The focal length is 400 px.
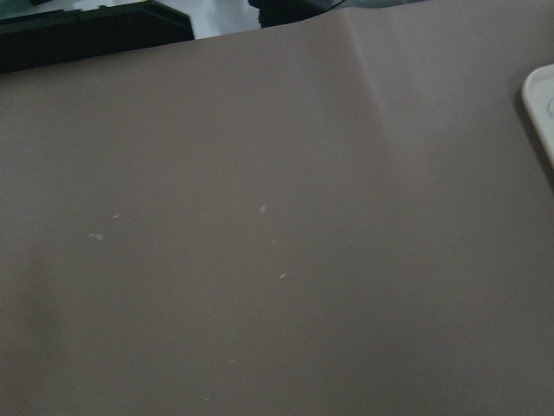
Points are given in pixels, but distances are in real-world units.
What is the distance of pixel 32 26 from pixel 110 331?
29.6 centimetres

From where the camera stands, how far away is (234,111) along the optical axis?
0.428m

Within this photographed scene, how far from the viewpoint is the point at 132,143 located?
0.412 metres

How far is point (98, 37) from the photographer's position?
0.409m

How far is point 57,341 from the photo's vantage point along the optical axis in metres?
0.370

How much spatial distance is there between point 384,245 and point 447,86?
199mm

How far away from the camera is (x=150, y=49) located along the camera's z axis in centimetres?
43.3

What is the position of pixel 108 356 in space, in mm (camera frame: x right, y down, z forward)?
(-156, 135, 371)

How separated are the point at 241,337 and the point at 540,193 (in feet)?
1.167

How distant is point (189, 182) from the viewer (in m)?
0.409

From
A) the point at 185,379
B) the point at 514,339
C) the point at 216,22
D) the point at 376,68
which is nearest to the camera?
the point at 185,379

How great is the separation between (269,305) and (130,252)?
145mm

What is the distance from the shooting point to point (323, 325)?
0.392 metres

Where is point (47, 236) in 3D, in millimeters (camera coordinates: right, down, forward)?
(-222, 25, 387)

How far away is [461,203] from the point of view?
429mm

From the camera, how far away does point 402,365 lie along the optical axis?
0.391 m

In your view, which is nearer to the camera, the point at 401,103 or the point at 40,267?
the point at 40,267

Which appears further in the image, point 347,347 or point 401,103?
point 401,103

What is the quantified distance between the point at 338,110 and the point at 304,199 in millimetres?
108

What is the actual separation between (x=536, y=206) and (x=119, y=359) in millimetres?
454

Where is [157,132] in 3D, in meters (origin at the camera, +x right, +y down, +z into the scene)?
(-0.124, -0.081, 0.417)

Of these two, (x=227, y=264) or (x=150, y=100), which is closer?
(x=227, y=264)

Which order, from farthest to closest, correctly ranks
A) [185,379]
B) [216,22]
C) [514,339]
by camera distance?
[216,22]
[514,339]
[185,379]
